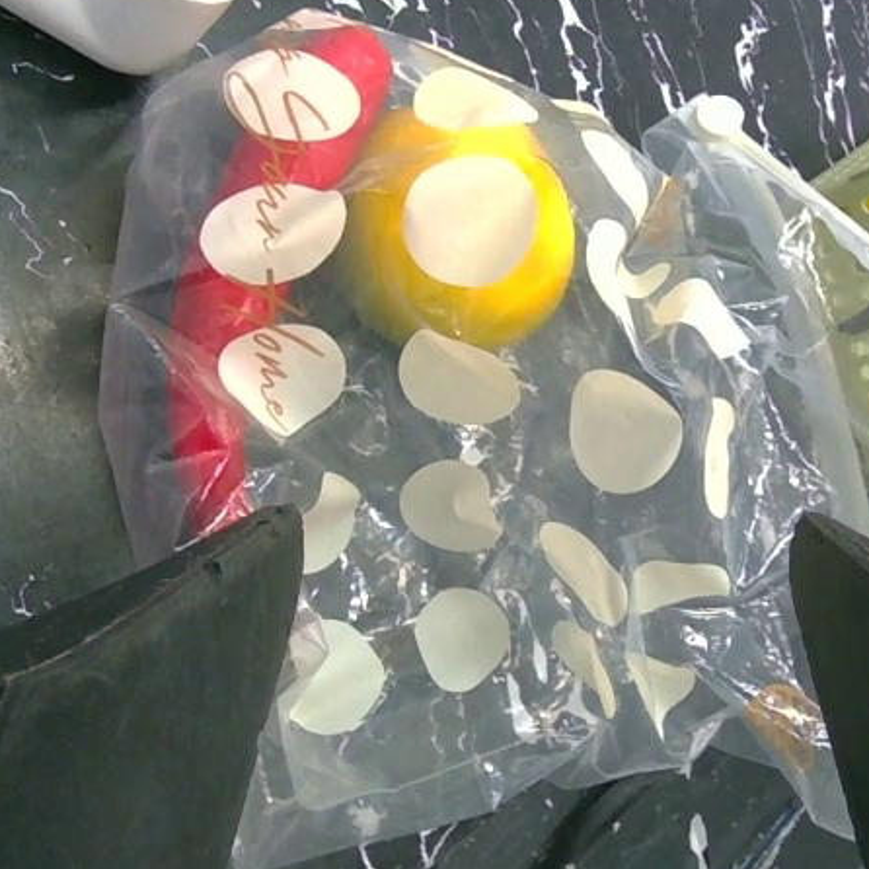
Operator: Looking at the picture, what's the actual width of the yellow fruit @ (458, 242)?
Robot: 4.9 cm
